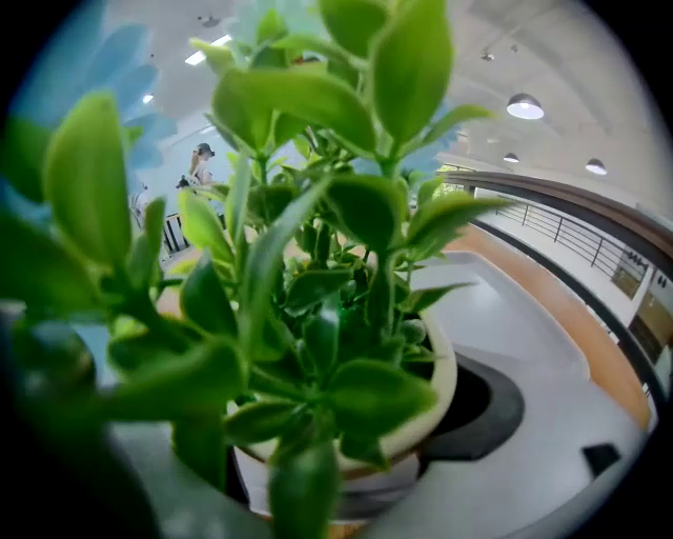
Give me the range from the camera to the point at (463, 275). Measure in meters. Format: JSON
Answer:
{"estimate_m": 0.218}
